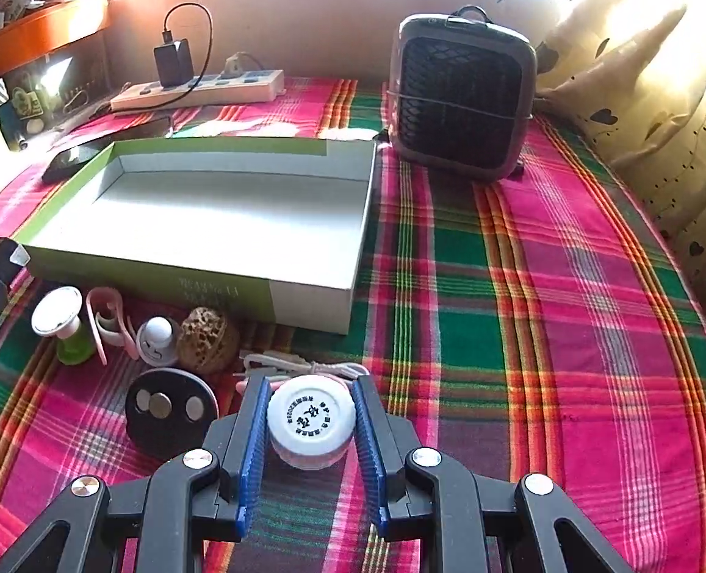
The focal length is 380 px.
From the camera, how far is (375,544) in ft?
0.41

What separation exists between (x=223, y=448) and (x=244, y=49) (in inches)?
24.58

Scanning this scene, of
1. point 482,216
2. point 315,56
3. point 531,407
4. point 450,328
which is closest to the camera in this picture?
point 531,407

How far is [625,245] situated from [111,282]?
0.39m

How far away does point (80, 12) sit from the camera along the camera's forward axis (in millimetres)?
361

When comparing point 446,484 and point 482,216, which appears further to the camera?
point 482,216

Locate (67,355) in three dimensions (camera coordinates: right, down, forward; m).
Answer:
(-0.155, 0.038, 0.161)

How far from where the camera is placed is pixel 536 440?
155mm

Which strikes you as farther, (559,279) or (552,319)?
(559,279)

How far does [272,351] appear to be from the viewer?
18.3 cm

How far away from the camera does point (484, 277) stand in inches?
8.89

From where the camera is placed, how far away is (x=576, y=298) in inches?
8.58

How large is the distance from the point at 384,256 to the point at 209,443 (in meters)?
0.17

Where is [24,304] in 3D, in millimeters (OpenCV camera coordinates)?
(-230, 12, 190)

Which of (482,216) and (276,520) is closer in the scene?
(276,520)

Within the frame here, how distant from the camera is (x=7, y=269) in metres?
0.14

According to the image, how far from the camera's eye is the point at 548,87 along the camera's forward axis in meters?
0.42

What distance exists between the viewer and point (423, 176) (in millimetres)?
302

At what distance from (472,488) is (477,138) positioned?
26.7 centimetres

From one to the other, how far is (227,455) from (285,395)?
0.110 ft

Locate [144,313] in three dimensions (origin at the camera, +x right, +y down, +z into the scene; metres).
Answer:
(-0.119, 0.015, 0.192)

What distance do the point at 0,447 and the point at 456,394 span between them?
247mm

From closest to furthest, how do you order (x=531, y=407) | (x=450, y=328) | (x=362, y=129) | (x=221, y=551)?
(x=221, y=551)
(x=531, y=407)
(x=450, y=328)
(x=362, y=129)
